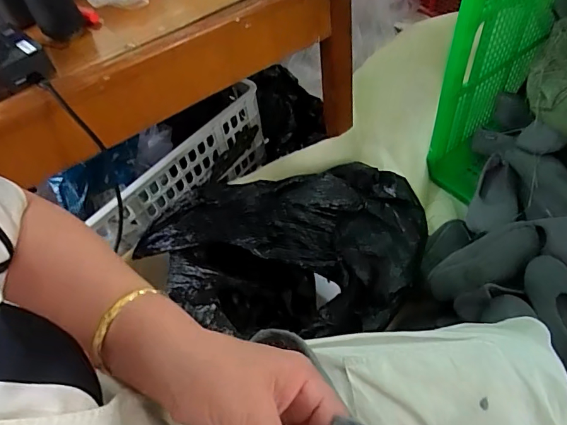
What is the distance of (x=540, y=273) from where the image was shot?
75.6 centimetres

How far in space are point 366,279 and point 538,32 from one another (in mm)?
707

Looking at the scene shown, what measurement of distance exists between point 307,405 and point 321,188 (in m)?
0.55

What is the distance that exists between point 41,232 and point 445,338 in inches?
14.29

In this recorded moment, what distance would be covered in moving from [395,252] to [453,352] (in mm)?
401

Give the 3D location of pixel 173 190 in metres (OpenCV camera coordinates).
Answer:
(-0.220, -0.045, 0.922)

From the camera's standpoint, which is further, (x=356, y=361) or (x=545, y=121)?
(x=545, y=121)

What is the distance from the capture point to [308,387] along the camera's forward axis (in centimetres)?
26.6

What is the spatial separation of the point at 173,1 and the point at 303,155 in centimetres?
42.5

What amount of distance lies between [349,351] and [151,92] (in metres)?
0.40

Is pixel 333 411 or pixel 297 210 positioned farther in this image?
pixel 297 210

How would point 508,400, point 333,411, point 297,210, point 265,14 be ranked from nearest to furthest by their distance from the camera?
1. point 333,411
2. point 508,400
3. point 265,14
4. point 297,210

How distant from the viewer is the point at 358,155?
3.439 feet

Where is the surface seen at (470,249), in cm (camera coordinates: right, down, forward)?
(34.7, 6.9, 78.6)

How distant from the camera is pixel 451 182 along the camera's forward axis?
42.41 inches

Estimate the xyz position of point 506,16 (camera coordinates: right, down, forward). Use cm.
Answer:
(45.2, -39.7, 84.3)

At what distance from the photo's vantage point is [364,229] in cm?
81.4

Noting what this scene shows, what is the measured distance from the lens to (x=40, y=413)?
7.77 inches

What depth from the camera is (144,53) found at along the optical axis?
0.53 m

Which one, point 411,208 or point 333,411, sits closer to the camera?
point 333,411

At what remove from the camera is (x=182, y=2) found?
56.8 cm

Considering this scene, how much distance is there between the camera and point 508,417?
14.89 inches

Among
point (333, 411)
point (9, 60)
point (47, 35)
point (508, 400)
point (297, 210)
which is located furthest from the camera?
point (297, 210)
